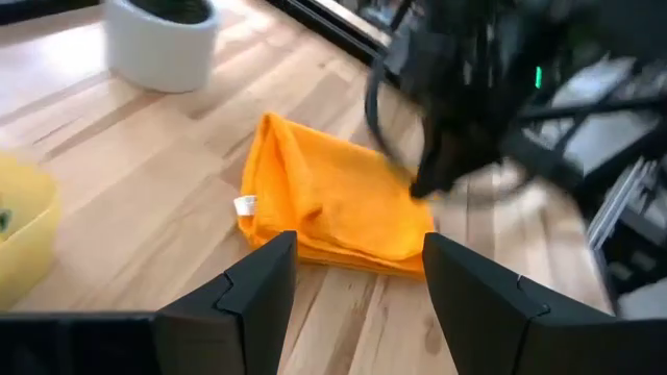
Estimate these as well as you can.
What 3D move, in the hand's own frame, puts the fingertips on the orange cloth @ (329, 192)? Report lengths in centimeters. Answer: 1.7 centimeters left / 6.0 centimeters down / 21.6 centimeters forward
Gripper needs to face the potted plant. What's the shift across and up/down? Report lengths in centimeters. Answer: 16.3 centimeters left / 8.7 centimeters up
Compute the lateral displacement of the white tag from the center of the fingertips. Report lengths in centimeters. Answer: 8.9 centimeters left
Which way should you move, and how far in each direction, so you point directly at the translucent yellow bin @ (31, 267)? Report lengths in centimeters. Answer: 18.2 centimeters left / 5.0 centimeters down
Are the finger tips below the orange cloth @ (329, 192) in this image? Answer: yes
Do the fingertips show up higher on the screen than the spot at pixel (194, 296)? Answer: yes
